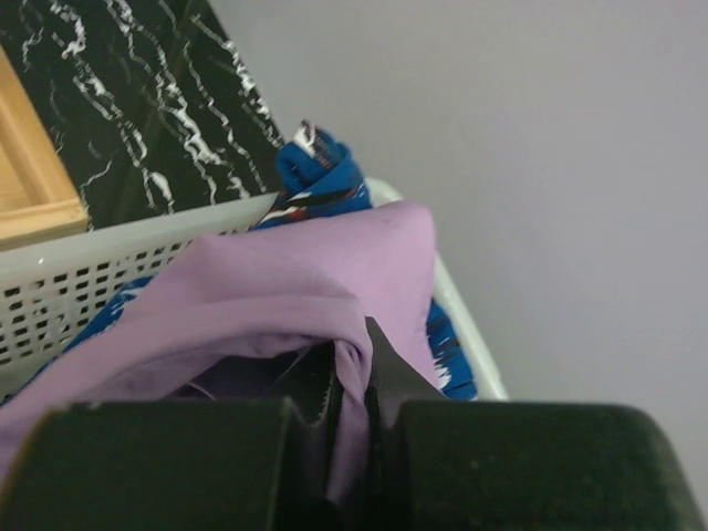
I'd like to know the distance between the surface at (104, 124) and the surface at (183, 170). No need to be exact. Write numbers in words.
Answer: seven centimetres
From the camera's point of view, how much farther is the surface at (183, 170) than the surface at (272, 325)? No need to be exact. Write numbers in words.
Answer: twenty-eight centimetres
How far is the surface at (367, 404) from the surface at (502, 169)? No need to be exact. Write numbers in words.
Answer: thirty-two centimetres
In terms of distance from the camera, does the surface at (104, 124) exceed the surface at (367, 404)? Yes or no?
Answer: yes
How far does the camera sit from the surface at (506, 247)? No need to be exact. Write numbers in words.
Answer: thirty-eight centimetres
What is the depth value of the surface at (502, 169)? No need to be exact. Write numbers in words.
Answer: thirty-six centimetres
